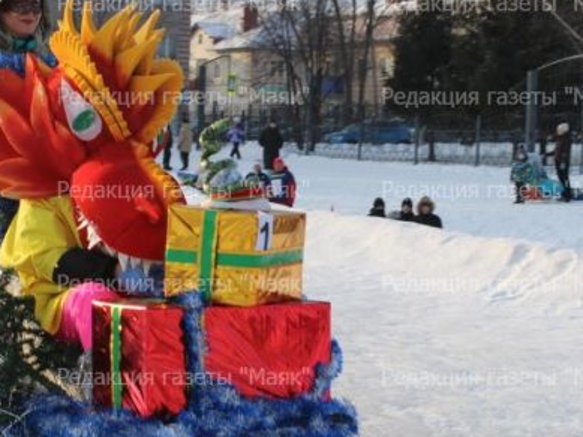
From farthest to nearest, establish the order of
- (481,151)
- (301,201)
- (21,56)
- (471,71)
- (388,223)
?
(471,71) > (481,151) > (301,201) > (388,223) > (21,56)

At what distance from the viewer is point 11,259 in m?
6.11

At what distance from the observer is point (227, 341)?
5463 millimetres

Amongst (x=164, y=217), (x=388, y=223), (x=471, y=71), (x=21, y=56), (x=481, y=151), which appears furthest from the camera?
(x=471, y=71)

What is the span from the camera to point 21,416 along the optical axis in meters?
5.87

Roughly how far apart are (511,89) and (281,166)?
90.6ft

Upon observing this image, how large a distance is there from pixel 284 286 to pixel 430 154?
34.3 m

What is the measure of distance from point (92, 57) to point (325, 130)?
41.9 meters

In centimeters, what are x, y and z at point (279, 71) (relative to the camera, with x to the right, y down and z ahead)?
(-55, -678, 5915)

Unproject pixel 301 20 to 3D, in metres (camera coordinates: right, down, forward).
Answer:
(0.44, -8.40, 54.56)

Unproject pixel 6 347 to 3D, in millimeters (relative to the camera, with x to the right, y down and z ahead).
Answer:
(-1322, 602, 5917)

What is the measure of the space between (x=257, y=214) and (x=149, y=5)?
47.3 meters

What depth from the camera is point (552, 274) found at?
1267cm

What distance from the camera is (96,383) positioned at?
571cm

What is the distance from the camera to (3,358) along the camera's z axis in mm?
5884

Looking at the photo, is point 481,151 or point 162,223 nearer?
point 162,223

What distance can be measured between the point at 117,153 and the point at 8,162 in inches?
21.0

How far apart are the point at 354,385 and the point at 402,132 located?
34.5 metres

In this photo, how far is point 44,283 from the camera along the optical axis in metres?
6.02

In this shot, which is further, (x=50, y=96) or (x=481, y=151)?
(x=481, y=151)

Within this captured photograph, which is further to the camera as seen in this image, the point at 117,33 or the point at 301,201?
the point at 301,201

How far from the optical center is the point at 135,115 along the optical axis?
6.23 metres

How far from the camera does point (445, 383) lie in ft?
29.5
